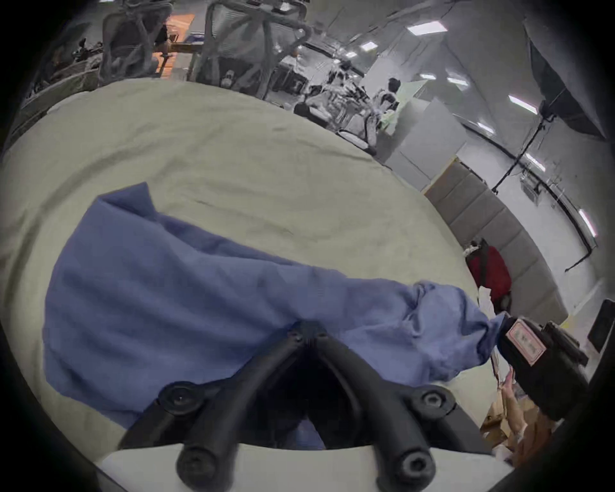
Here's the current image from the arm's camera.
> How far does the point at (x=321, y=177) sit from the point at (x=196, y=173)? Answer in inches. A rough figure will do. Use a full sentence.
A straight line from the point at (x=196, y=173) to the point at (x=321, y=177) would be 8 in long.
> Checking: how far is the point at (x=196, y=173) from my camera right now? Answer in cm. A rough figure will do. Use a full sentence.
In this image, the depth of the point at (x=196, y=173) is roughly 17 cm.
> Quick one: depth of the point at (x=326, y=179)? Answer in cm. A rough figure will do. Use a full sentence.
From the lens, the point at (x=326, y=179) is about 32 cm away.
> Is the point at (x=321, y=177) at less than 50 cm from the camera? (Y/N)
Y
